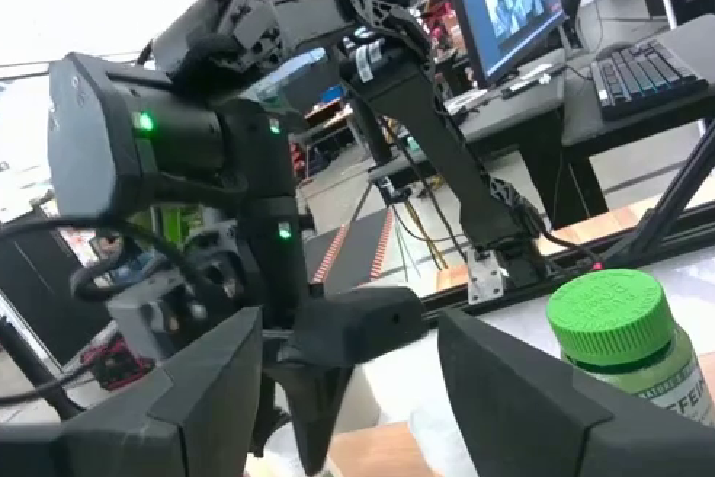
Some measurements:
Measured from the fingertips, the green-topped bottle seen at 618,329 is 135 millimetres away.
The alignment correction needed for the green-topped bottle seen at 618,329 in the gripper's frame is 112 millimetres right and 38 millimetres down.
